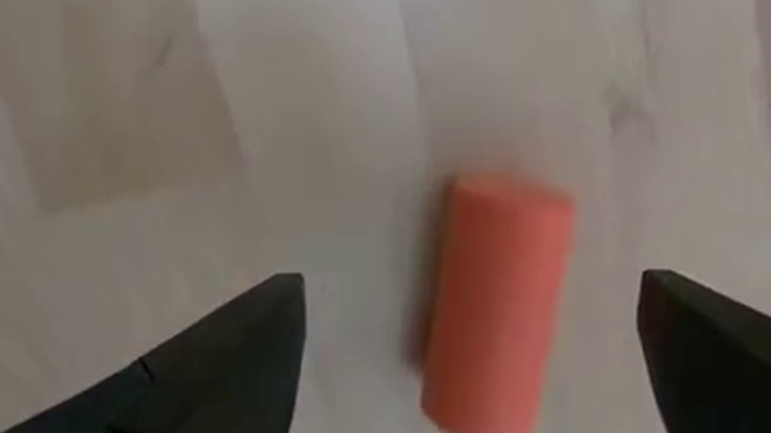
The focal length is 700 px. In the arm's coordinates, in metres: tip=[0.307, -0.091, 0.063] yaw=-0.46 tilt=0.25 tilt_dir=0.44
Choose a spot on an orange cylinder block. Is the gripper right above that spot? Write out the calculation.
Orange cylinder block: pixel (500, 306)
Spot straight below the gripper: (410, 207)
Gap right in the image ~ 0.016 m
Gap up in the image ~ -0.018 m
Image right, in the arm's axes = (cos(yaw), sin(yaw)) = (cos(-0.46), sin(-0.46)) = (0.896, -0.444)
Image up, in the arm's axes = (-sin(yaw), cos(yaw)) = (0.444, 0.896)
Move = gap right * image right + gap up * image up = 0.016 * (0.896, -0.444) + (-0.018) * (0.444, 0.896) = (0.006, -0.023) m
Target = tip + move = (0.307, -0.091) + (0.006, -0.023) = (0.313, -0.114) m
Distance to move = sqrt(0.006**2 + (-0.023)**2) = 0.024 m
Lined up (within 0.02 m)? 0.024 >= 0.02, so no
